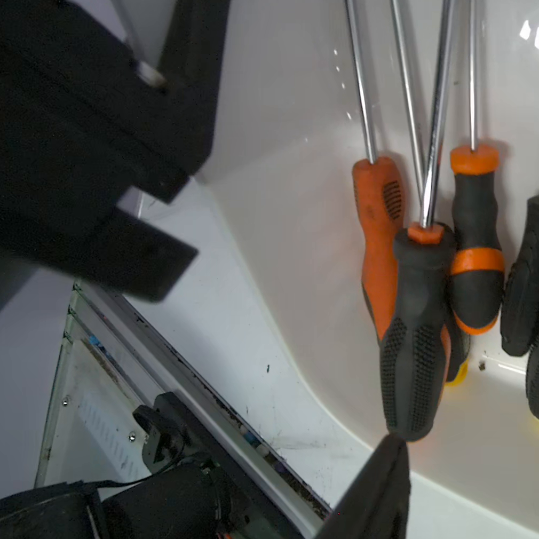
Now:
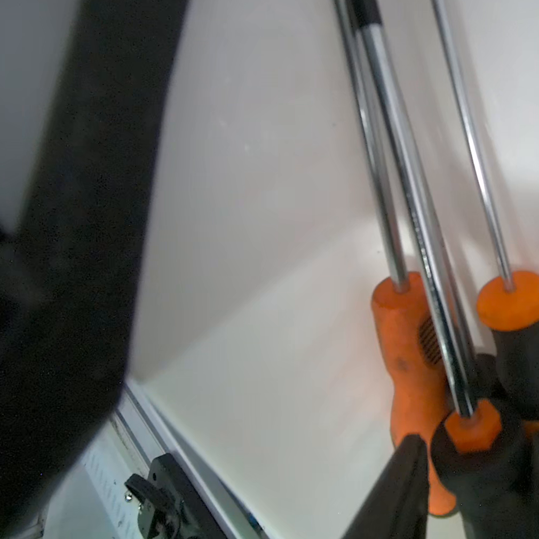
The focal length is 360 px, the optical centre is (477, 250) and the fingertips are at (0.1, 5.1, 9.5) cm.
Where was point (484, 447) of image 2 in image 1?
[433, 243]
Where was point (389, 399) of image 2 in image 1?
[360, 253]
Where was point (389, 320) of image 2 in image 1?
[363, 177]
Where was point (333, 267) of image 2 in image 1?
[320, 153]
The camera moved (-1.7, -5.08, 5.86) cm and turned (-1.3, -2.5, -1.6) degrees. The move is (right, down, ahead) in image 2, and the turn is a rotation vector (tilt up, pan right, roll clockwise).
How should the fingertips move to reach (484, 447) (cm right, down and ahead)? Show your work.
Match in image 1: (433, 243)
Lens distortion: small
Without the rotation = (433, 243) rotated by (1.3, 2.5, 1.6) degrees = (449, 234)
Disparity in y = 234 - 447 = -213 px
Pixels from centre = 234 - 250 = -16 px
Depth = (focal length × move down - pixels from centre × move ahead) / disparity = (360 × (-5.08) - (-16) × 5.86) / (-213) = (-1828.8 - (-93.76)) / (-213) = -1735.04 / (-213) = 8.1 cm
Right of the camera ≈ 0.2 cm
Down from the camera ≈ 4.2 cm
From the fingertips = (right, down, depth) - fingertips = (0.2, 4.2, 8.1) - (0.1, 5.1, 9.5) = (0.1, -0.9, -1.4) cm
Would the fingertips close on that exact spot? maybe
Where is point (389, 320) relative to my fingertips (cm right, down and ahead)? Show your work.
Match in image 1: (363, 177)
Lens distortion: small, but non-square pixels can throw off triangulation
Depth ≈ 9.5 cm
Right of the camera ≈ -2.3 cm
Down from the camera ≈ 1.7 cm
From the fingertips = (right, down, depth) - fingertips = (-2.3, 1.7, 9.5) - (0.1, 5.1, 9.5) = (-2.4, -3.4, 0.0) cm
Would the fingertips close on that exact spot? no
